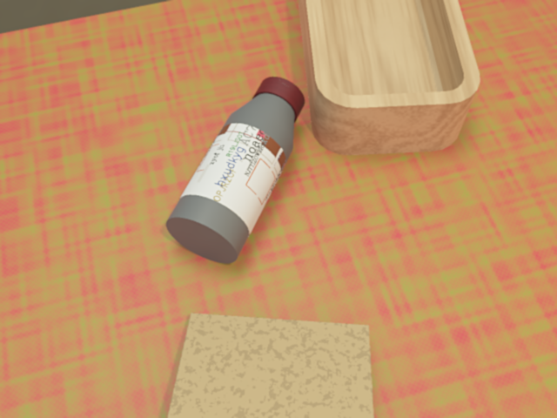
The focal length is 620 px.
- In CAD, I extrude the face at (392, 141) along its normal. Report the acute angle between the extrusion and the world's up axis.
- 90 degrees
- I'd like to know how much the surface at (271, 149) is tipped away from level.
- 44 degrees
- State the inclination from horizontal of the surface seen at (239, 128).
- 15 degrees
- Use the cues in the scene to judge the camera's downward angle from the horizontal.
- 60 degrees
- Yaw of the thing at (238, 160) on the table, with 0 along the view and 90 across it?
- 23 degrees
